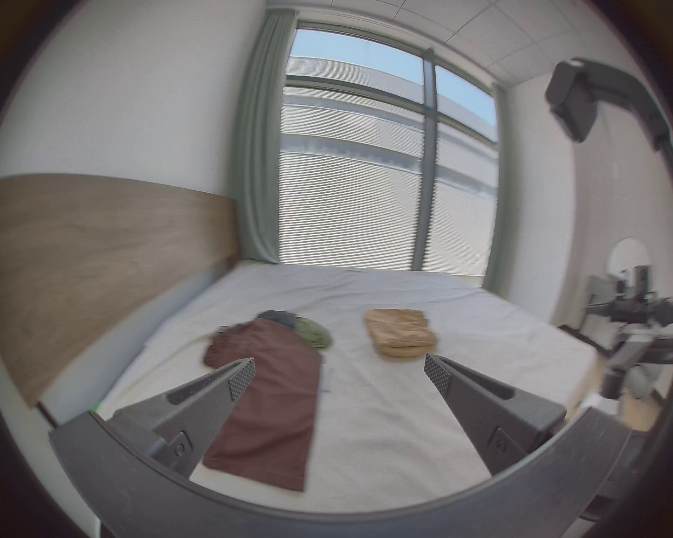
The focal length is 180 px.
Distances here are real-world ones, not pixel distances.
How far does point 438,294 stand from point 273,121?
1.67 m

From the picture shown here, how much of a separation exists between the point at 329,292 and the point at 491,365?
30.46 inches

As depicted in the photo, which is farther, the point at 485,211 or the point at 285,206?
the point at 485,211

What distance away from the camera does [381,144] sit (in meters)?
1.42

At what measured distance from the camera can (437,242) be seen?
1653 millimetres

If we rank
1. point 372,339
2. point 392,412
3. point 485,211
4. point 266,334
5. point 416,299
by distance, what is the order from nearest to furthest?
point 392,412, point 266,334, point 372,339, point 416,299, point 485,211

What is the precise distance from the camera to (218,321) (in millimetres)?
549

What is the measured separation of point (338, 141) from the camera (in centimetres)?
134.7

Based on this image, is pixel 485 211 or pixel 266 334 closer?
pixel 266 334

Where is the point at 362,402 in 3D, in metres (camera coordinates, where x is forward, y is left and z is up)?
(0.354, -0.060, -0.303)

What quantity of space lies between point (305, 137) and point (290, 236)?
2.786ft

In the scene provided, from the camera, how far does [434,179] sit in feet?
4.78

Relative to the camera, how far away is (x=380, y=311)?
0.72 m

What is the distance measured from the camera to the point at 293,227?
143.9cm

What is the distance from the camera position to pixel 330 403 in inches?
13.63

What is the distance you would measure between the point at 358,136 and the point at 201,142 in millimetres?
1235

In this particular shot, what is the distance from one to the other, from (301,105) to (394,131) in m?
0.87

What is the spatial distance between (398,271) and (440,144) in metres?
1.38

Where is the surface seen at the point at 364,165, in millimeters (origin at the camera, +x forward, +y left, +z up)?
(1439, -243, 901)

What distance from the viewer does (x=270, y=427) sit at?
0.24 metres

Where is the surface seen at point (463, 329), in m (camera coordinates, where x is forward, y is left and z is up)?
(0.657, -0.546, -0.258)

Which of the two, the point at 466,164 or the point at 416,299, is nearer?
the point at 416,299

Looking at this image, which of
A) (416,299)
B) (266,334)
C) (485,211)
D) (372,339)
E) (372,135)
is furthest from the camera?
(485,211)
